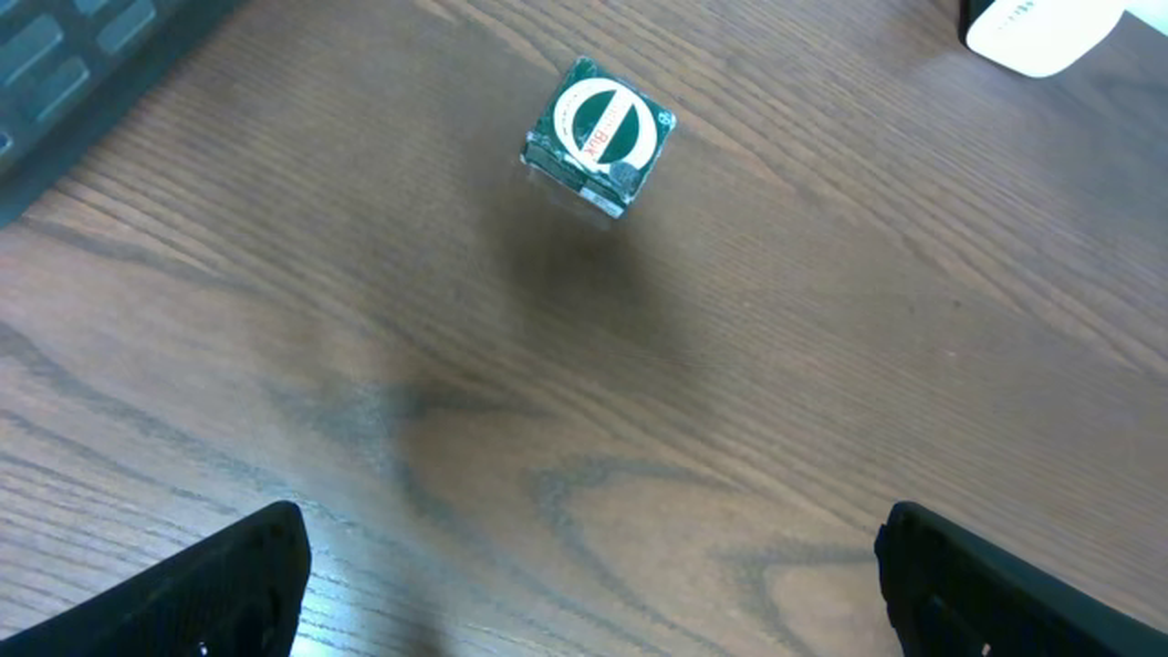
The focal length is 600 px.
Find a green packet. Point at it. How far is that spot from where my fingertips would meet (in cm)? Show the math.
Where the fingertips would meet: at (582, 539), depth: about 9.5 cm
Green packet: at (603, 128), depth: about 30.7 cm
Forward = object depth - fingertip depth = 30.7 - 9.5 = 21.2 cm
Right of the fingertips: about 0.9 cm
Down from the fingertips: about -13.8 cm
Total distance = sqrt(forward^2 + right^2 + down^2) = sqrt(21.2^2 + 0.9^2 + (-13.8)^2) = 25.3 cm
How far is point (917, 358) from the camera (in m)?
0.363
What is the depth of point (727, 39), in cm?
38.0
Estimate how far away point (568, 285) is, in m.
0.306
